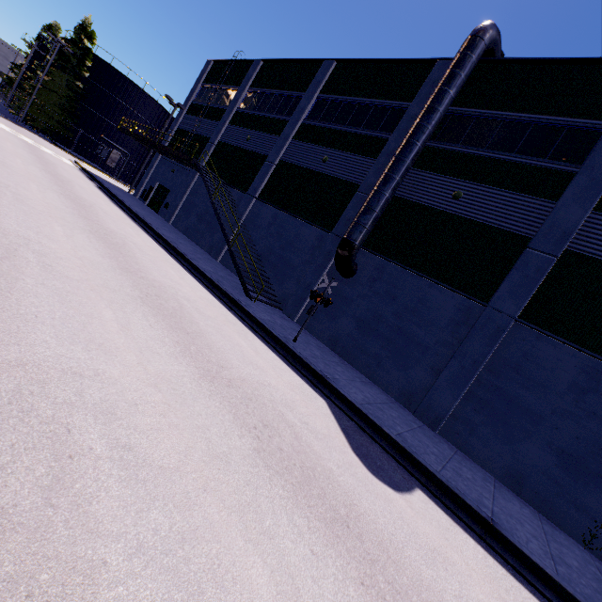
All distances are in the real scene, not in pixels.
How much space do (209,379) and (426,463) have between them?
568 centimetres

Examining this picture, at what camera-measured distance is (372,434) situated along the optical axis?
7777 mm

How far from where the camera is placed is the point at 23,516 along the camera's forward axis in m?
2.23

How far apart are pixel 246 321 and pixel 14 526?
8910mm

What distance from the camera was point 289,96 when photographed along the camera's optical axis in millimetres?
21156

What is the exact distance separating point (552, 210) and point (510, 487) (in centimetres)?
958

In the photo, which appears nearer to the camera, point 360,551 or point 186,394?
point 360,551

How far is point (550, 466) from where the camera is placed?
30.4 feet

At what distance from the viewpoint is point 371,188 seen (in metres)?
15.1

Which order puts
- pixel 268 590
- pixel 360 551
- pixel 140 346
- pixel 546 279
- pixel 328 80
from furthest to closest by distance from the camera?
pixel 328 80
pixel 546 279
pixel 140 346
pixel 360 551
pixel 268 590

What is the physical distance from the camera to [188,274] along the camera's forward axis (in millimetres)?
12992

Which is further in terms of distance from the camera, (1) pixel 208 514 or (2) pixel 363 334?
(2) pixel 363 334

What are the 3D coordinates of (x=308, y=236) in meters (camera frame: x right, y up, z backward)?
(0.39, 3.60, -16.83)

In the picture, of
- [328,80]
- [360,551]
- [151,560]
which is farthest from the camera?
[328,80]

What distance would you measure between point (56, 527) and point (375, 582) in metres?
3.40

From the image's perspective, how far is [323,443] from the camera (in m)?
5.93

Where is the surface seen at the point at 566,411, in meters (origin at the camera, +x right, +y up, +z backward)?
(8.28, -3.44, -9.38)

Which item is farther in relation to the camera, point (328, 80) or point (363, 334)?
point (328, 80)

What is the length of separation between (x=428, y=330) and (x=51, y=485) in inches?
475

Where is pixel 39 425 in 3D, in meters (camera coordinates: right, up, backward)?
(-2.57, -1.22, -2.95)

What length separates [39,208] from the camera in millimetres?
9453

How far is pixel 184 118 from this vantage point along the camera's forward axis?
94.6 feet

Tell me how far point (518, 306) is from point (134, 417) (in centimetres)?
1195
